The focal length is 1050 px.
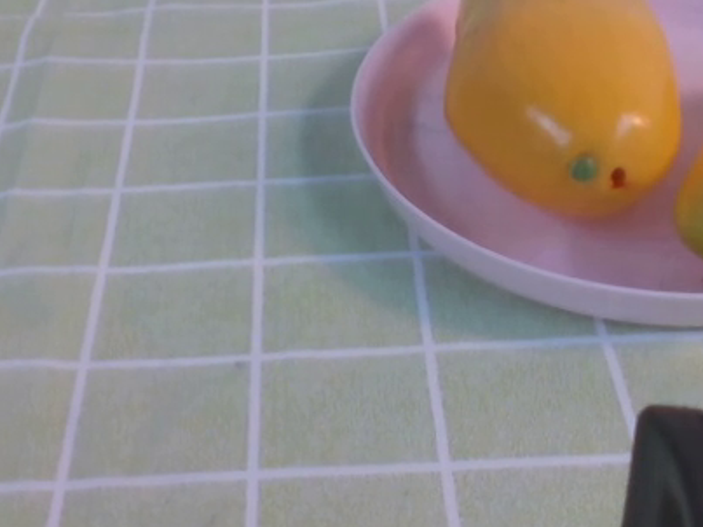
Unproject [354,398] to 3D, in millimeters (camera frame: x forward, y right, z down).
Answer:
(285, 1, 37)

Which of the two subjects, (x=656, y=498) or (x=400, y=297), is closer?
(x=656, y=498)

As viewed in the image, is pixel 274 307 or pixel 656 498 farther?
pixel 274 307

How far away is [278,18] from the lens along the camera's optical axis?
440mm

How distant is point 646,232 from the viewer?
0.326m

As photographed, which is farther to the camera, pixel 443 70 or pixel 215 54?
pixel 215 54

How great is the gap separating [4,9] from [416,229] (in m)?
0.238

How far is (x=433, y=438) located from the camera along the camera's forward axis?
27.4 centimetres

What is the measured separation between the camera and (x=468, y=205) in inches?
13.33

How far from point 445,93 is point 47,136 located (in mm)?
146

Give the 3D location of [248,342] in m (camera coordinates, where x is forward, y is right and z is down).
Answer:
(0.302, -0.030, 0.023)

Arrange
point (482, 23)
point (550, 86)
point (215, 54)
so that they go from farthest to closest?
point (215, 54), point (482, 23), point (550, 86)

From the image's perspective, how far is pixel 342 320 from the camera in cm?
30.7

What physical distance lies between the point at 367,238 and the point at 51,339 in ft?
0.333

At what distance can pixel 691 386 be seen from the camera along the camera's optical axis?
0.284 m

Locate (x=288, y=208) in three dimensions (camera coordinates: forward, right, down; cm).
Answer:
(34.6, -2.1, -1.8)

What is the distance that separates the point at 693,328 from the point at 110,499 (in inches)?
6.47

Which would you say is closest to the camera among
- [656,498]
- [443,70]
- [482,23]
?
[656,498]

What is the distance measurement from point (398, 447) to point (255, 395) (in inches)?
1.68

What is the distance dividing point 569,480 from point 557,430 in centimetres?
1.6

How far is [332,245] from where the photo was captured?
1.088 feet

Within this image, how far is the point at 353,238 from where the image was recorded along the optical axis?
0.334 metres

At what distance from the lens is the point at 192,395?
288 mm
